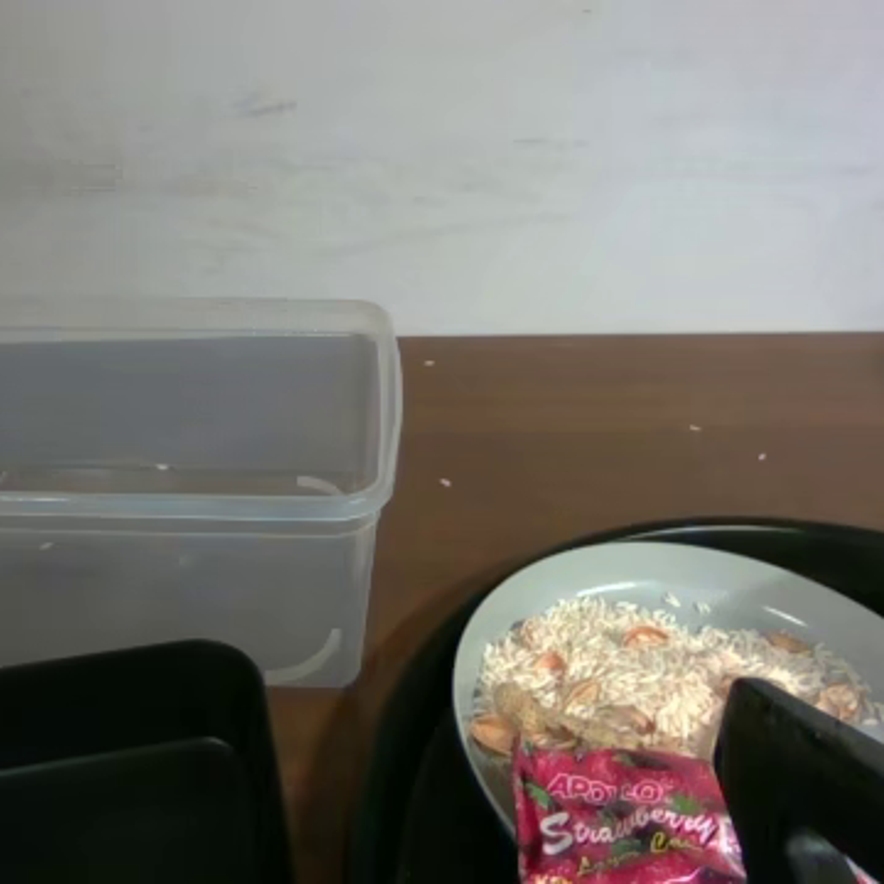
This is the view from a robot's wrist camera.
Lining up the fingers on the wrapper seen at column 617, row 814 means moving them 8.3 cm to the right and 12.8 cm down.
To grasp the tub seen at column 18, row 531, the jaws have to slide left.
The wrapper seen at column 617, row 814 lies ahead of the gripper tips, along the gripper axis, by 9.1 cm.
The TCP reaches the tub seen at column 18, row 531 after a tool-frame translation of 10.7 cm to the left, 7.2 cm down and 15.6 cm forward.
